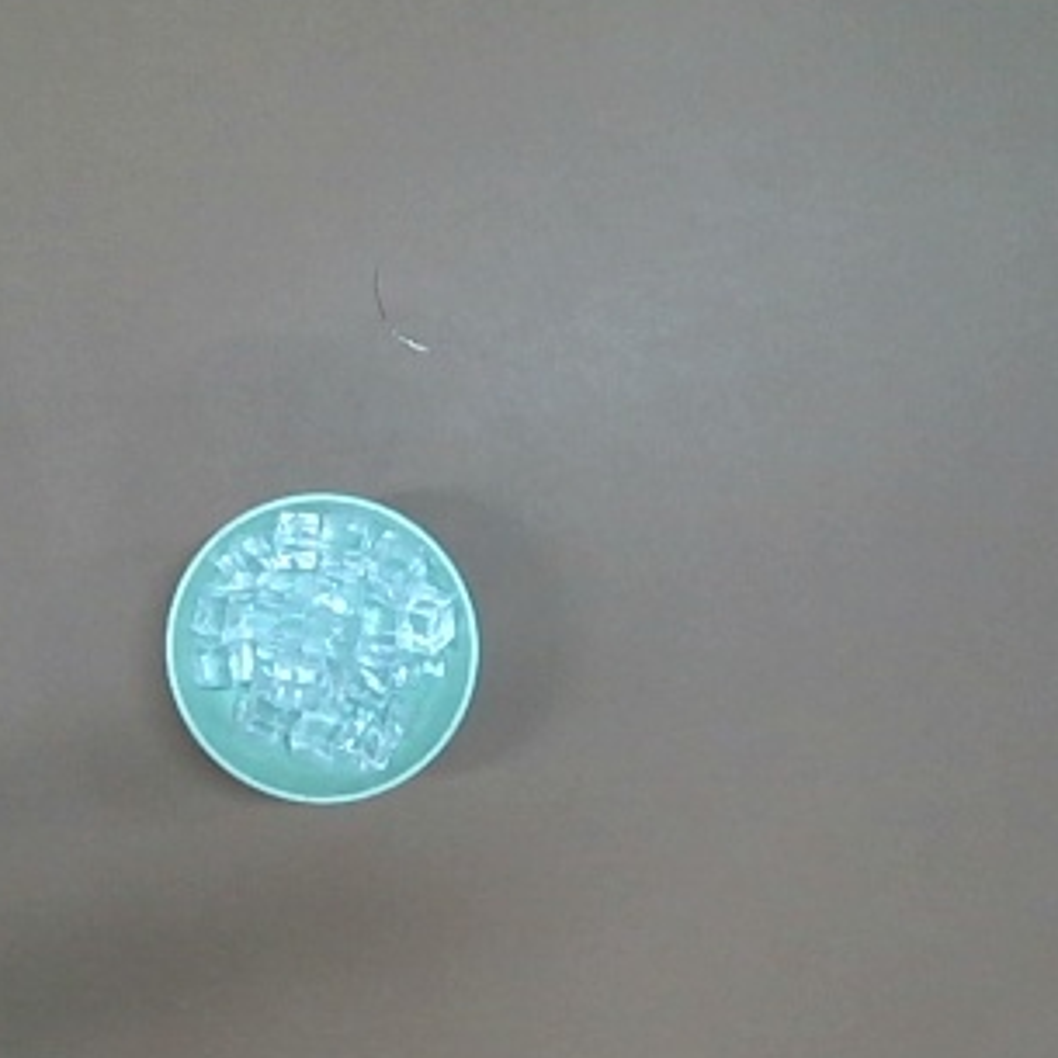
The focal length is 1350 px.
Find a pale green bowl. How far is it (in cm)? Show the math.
Position in the image: (241, 754)
Endpoints: (322, 494), (322, 803)
Size in the image = 803 - 494 = 309 px
Actual size ≈ 13.4 cm
Distance from the camera = focal length * actual size / size in the image = 1350 * 13.4 / 309 = 58.5 cm
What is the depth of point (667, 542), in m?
0.626
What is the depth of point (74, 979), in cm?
64.5
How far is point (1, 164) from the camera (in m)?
0.592
